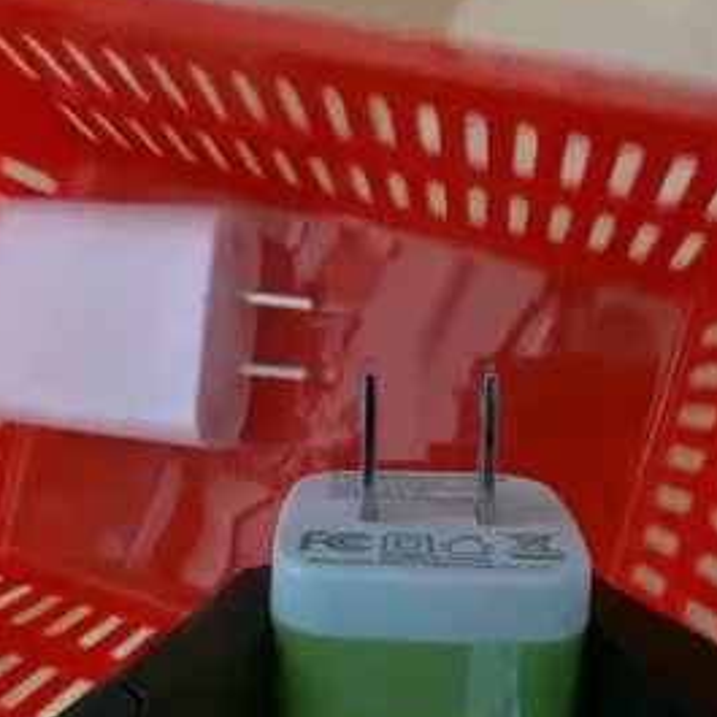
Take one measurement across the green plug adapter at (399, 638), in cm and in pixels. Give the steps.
True size: about 2.9 cm
Endpoints: (277, 638), (580, 638)
Size in the image = 580 - 277 = 303 px
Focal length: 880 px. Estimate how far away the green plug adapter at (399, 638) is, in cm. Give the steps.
Depth = focal length * true size / size in the image = 880 * 2.9 / 303 = 8.4 cm
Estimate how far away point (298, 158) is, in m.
0.147
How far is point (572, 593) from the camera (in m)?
0.083
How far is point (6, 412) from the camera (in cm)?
15.5
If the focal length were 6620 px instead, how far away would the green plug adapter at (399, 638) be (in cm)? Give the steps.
Depth = focal length * true size / size in the image = 6620 * 2.9 / 303 = 63.4 cm
